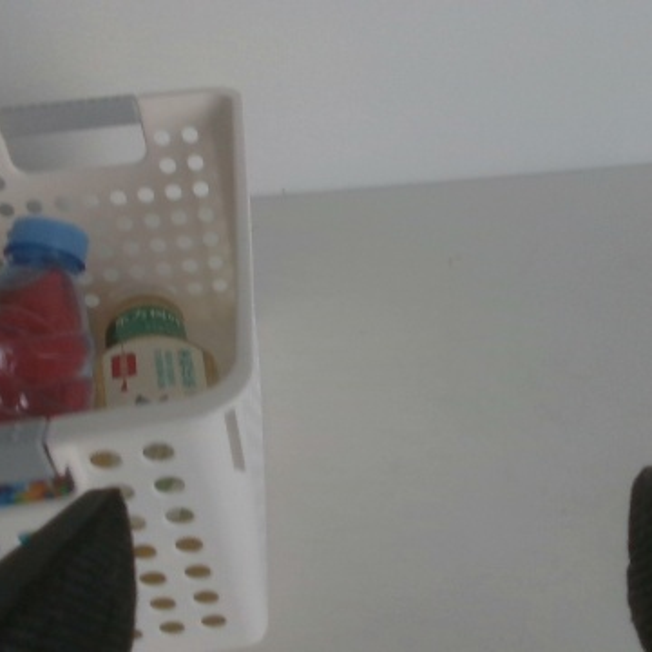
(1) How much left-right adjustment before the fingers are lined up with the dustbin @ (172, 455)?
a. right: 2.3 in b. left: 2.3 in
Solution: b
(2) How much left-right adjustment before the fingers are lined up with the tea bottle @ (149, 355)?
a. left: 4.0 in b. right: 4.0 in
Solution: a
(3) Approach-axis distance from fingertips to the dustbin @ (172, 455), please.
a. 2.0 in b. 9.4 in c. 4.3 in d. 0.9 in
Solution: c
(4) How far forward along the gripper's pointing direction does the tea bottle @ (149, 355) sit relative to the gripper's fingertips?
a. 9.9 in b. 20.5 in c. 4.7 in d. 2.3 in
Solution: a
